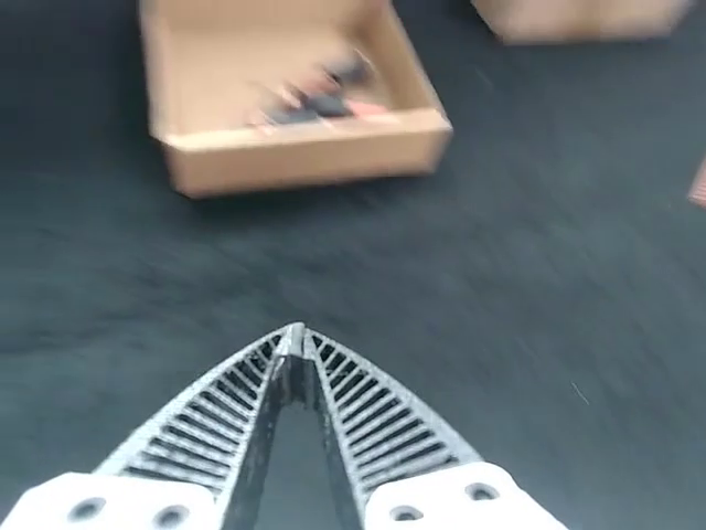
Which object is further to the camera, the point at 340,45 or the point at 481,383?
the point at 340,45

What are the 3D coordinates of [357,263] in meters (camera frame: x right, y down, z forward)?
(0.008, 0.003, 0.263)

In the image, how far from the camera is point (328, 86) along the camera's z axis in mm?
329

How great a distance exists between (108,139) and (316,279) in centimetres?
14.2

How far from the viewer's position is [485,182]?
31.2cm

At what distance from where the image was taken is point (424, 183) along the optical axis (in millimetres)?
303

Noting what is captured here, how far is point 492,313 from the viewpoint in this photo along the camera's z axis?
0.851ft

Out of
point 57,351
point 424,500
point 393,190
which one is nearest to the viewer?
point 424,500

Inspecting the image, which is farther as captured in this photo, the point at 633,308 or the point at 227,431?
the point at 633,308

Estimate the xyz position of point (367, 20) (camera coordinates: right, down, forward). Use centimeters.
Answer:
(1.8, -16.7, 35.6)

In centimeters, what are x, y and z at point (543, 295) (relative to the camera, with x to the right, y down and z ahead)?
(10.8, 2.1, 27.1)

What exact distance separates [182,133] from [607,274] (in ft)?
0.835

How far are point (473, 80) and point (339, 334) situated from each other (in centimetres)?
23.3

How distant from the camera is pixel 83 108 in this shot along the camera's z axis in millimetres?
288

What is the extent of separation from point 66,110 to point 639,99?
1.322ft

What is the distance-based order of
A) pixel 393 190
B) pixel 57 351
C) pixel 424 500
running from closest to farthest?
pixel 424 500
pixel 57 351
pixel 393 190

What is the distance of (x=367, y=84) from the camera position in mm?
340

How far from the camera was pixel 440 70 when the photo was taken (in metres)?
0.369

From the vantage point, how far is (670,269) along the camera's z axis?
0.979 feet

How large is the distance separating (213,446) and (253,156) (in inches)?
7.38

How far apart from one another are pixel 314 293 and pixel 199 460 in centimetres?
16.6

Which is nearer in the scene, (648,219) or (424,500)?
(424,500)

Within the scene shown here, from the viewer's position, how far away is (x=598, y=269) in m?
0.288
